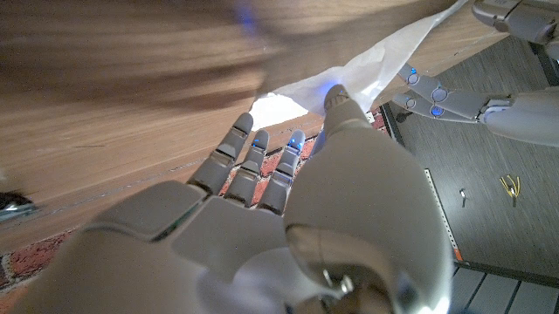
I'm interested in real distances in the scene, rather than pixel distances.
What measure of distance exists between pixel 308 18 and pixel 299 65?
53 mm

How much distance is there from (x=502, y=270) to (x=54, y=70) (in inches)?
103.02

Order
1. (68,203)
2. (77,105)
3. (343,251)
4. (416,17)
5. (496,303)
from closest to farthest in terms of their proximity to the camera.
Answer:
1. (343,251)
2. (77,105)
3. (416,17)
4. (68,203)
5. (496,303)

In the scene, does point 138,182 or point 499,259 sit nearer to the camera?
point 138,182

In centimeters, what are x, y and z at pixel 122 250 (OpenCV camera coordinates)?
(-4.1, 2.1, 5.0)

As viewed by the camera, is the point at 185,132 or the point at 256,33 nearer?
the point at 256,33

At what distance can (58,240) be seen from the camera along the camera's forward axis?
0.46 m

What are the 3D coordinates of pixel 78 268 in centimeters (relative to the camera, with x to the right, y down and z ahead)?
(-4.9, 2.3, 4.7)

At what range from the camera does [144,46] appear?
3.57 inches

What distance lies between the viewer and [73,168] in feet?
0.58

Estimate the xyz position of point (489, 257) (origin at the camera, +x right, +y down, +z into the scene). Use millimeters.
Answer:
(1788, 753, 1681)

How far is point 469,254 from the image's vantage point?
1.80 m

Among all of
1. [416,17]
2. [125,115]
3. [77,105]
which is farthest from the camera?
[416,17]

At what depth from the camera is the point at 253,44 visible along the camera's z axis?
0.12 metres

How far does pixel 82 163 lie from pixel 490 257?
8.494 ft

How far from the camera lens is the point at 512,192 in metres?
1.43

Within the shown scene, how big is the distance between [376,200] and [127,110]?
0.515 ft

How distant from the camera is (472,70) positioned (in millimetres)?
1411

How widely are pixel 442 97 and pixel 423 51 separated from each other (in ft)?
0.43

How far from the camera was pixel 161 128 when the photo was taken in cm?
17.5

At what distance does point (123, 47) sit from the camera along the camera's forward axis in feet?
0.28

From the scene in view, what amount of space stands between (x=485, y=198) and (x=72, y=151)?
2.31 m

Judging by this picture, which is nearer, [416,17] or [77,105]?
[77,105]
